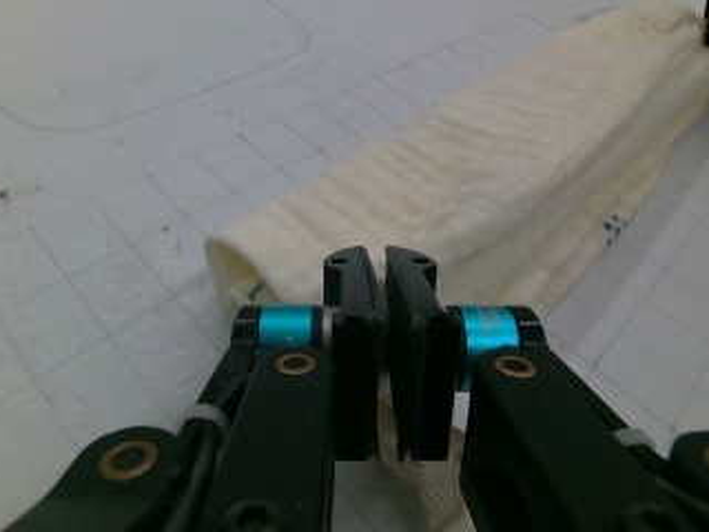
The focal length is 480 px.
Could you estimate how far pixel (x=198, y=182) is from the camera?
In camera coordinates, pixel (x=198, y=182) has a depth of 16.4 cm.
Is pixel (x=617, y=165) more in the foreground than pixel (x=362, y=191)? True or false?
false
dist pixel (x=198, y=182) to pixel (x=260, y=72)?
The actual distance between pixel (x=198, y=182) and pixel (x=260, y=72) is close to 7.7 cm.
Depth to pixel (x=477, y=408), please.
The range from the camera to pixel (x=477, y=408) is 7.3 cm.
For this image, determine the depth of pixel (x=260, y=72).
The range from the camera to pixel (x=260, y=72) is 21.4 cm.
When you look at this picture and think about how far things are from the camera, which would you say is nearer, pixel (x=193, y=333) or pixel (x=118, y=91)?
Looking at pixel (x=193, y=333) and pixel (x=118, y=91), what sits nearer the lens is pixel (x=193, y=333).
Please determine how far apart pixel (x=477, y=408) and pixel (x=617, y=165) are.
The distance of pixel (x=477, y=408) from pixel (x=617, y=165) is about 15.8 cm.
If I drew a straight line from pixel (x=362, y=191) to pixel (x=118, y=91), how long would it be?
Measured point to point, pixel (x=362, y=191) and pixel (x=118, y=91) are 11.2 cm apart.
